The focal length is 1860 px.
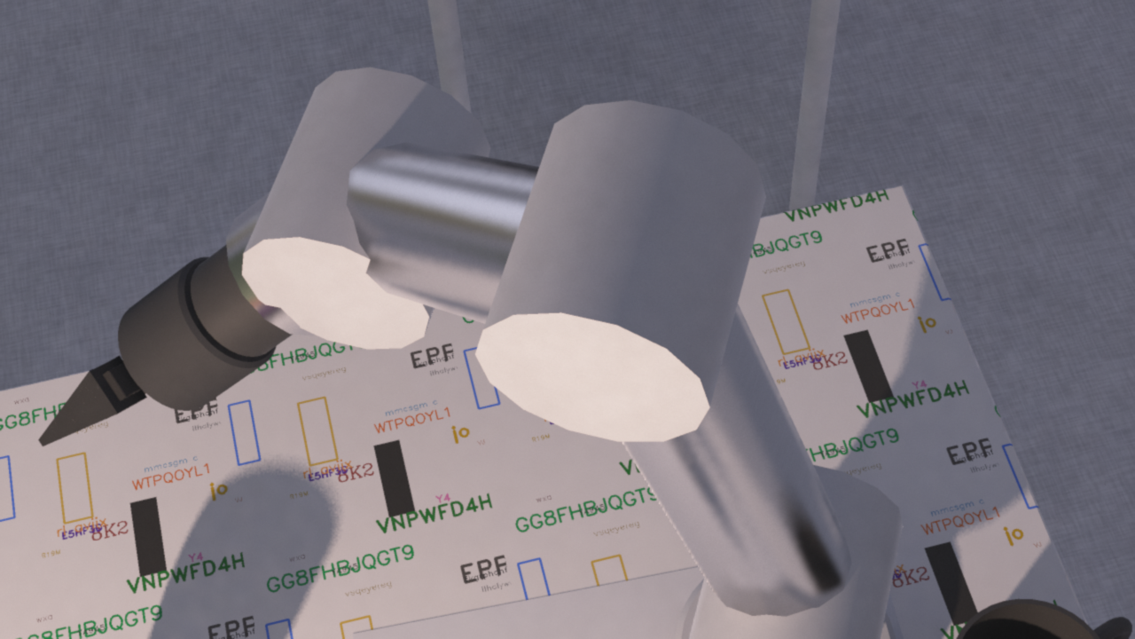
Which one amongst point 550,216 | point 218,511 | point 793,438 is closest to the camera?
point 550,216

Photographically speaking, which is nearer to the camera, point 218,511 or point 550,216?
point 550,216

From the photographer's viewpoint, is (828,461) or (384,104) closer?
(384,104)

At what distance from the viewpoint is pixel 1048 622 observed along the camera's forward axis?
105.5 centimetres

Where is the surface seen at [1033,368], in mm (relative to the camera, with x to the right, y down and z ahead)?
(507, 54, 2027)

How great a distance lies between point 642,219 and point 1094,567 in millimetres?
1289

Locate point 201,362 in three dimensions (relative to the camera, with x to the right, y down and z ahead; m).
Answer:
(-0.199, 0.023, 1.016)

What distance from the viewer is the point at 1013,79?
223.4cm

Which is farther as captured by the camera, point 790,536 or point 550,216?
point 790,536

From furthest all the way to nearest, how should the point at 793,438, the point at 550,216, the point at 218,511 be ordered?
the point at 218,511, the point at 793,438, the point at 550,216

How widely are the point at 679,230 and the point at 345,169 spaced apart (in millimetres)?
233

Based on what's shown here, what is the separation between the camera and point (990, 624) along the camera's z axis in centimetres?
106.0

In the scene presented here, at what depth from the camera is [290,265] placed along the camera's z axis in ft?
3.069

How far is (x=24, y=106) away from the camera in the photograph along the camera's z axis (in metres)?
2.271

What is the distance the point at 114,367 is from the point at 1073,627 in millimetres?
553

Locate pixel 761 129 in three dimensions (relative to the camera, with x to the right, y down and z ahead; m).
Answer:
(0.230, -0.225, 2.210)

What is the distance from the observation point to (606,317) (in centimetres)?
73.3

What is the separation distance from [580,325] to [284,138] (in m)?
1.547

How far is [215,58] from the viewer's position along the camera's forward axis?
7.543 ft

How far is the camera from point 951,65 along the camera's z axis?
2249 millimetres

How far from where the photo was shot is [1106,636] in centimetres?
104.4

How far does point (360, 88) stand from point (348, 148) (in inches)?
1.52

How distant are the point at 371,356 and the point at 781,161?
3.352 feet
